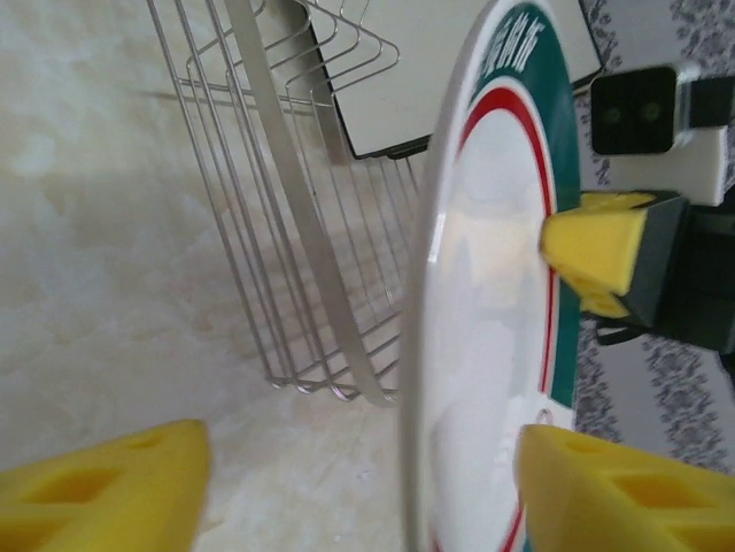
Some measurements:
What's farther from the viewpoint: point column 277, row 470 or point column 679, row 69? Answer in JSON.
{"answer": "point column 277, row 470"}

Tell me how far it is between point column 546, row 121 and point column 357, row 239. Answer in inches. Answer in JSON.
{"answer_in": 11.0}

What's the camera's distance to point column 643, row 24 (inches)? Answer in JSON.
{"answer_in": 23.8}

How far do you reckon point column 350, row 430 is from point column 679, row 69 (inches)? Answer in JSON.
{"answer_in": 12.2}

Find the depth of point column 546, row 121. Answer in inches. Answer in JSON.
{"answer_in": 6.3}

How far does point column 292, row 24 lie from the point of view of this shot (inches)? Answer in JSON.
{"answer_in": 16.3}

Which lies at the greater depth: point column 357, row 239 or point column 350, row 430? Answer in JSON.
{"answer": "point column 357, row 239"}

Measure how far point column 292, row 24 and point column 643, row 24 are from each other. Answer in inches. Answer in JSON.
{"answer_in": 19.6}

